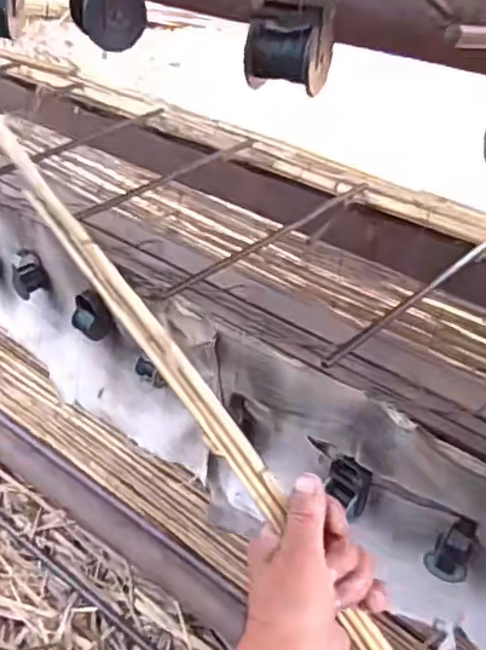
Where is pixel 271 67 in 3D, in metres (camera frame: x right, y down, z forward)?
(0.017, -0.162, 0.450)

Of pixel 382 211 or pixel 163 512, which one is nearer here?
pixel 382 211

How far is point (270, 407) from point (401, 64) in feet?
2.410

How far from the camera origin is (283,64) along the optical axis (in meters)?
0.447

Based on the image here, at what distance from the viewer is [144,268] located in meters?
0.892

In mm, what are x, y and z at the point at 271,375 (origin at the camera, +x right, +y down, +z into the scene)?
(34, 64, 839)

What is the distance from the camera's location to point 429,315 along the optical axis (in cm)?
94.0

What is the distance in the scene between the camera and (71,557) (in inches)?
52.79

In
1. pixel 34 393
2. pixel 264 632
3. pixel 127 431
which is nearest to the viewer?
pixel 264 632

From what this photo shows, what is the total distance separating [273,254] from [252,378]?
26.2 cm

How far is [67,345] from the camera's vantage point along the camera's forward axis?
1194mm

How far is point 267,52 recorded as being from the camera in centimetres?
44.5

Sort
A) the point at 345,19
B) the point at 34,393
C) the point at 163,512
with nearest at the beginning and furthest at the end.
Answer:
1. the point at 345,19
2. the point at 163,512
3. the point at 34,393

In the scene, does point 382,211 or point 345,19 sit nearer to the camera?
point 345,19

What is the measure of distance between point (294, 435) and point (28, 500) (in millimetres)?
821

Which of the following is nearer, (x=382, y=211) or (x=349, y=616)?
(x=349, y=616)

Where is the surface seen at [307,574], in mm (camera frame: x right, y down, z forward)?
(35, 135, 360)

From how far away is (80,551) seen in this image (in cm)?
134.9

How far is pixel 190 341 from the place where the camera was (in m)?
0.904

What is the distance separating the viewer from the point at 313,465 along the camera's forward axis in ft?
2.785

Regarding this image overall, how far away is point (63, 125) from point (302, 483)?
0.836 m

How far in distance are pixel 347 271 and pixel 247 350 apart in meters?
0.227

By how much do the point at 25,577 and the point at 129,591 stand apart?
8.56 inches
